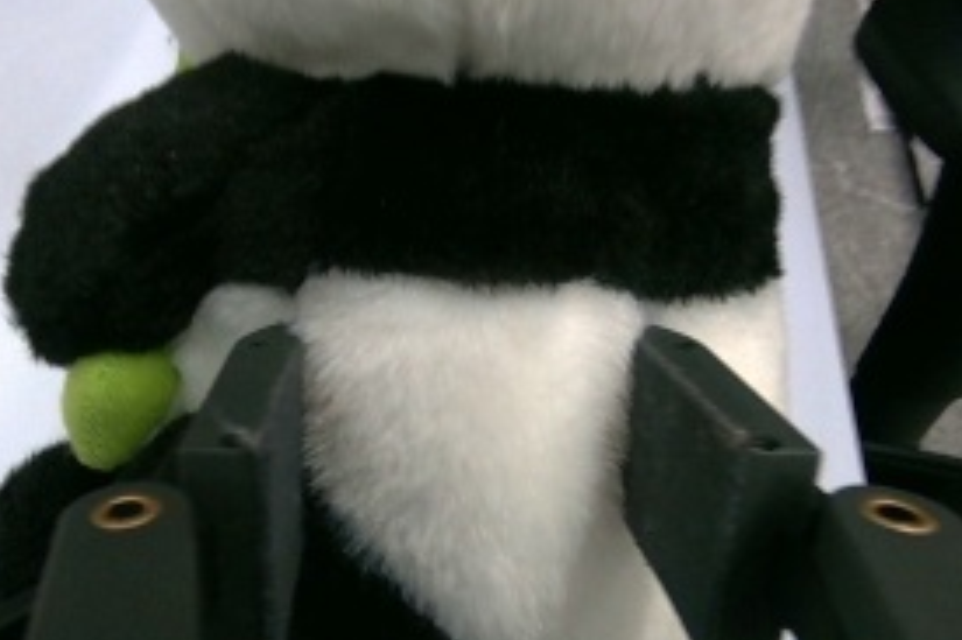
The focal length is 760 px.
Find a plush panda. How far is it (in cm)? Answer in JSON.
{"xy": [439, 173], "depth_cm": 11.3}
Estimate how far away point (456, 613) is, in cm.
11.5
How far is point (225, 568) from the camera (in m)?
0.07
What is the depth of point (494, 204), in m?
0.11
